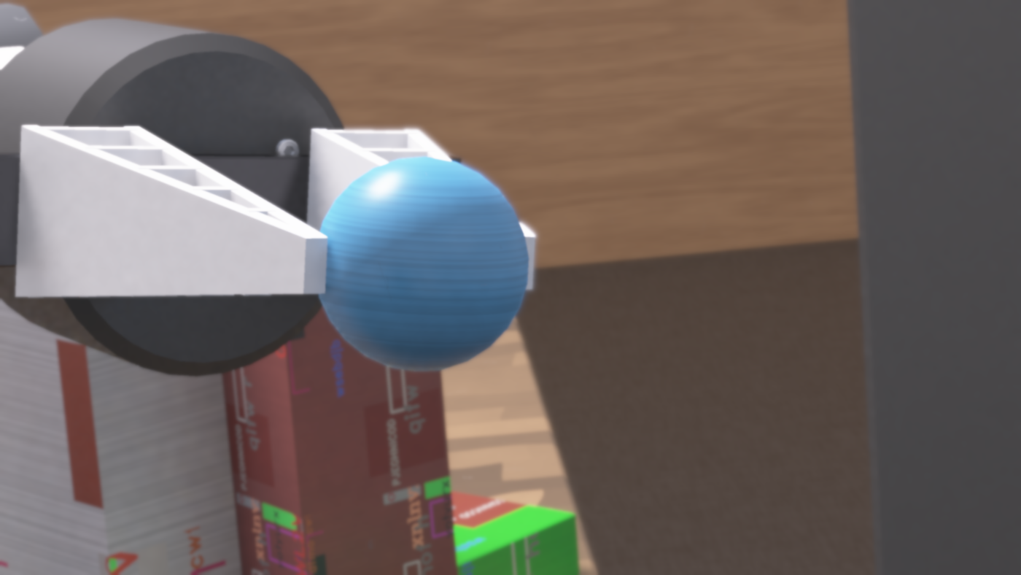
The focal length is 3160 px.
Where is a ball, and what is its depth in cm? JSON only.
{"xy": [423, 264], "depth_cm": 56.7}
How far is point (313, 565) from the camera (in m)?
1.10
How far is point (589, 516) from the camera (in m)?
3.49
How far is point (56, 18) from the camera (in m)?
4.54
